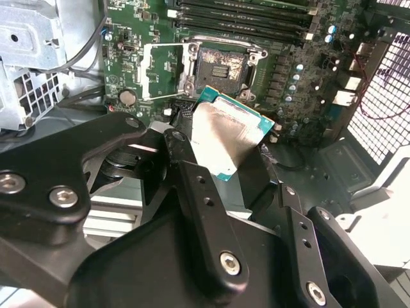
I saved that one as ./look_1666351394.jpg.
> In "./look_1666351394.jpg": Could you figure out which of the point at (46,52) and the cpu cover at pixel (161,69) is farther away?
the cpu cover at pixel (161,69)
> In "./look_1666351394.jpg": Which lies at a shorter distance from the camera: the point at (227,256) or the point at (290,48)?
the point at (227,256)
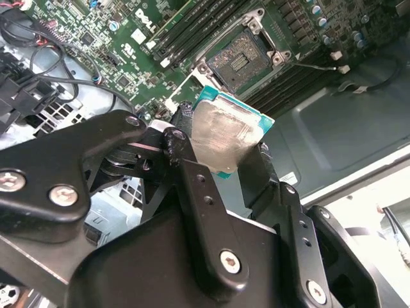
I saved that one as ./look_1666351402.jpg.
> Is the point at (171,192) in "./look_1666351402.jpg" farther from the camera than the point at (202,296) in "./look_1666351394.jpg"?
yes
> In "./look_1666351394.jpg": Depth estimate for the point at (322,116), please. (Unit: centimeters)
34.3 cm
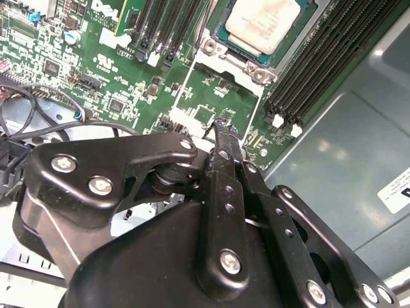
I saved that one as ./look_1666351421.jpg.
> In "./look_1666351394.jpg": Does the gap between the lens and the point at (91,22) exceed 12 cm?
yes
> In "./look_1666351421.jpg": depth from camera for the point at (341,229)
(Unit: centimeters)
16.2 cm
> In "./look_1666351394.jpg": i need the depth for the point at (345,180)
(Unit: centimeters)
26.9 cm
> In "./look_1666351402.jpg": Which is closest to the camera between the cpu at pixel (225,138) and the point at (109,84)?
the cpu at pixel (225,138)
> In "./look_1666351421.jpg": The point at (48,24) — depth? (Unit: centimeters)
19.1 cm
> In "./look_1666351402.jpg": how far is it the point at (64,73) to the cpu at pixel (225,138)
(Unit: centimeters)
25.5 cm
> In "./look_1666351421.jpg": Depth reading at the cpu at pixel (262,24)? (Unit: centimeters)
18.2 cm
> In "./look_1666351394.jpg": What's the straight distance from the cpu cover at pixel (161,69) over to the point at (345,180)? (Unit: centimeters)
24.6 cm
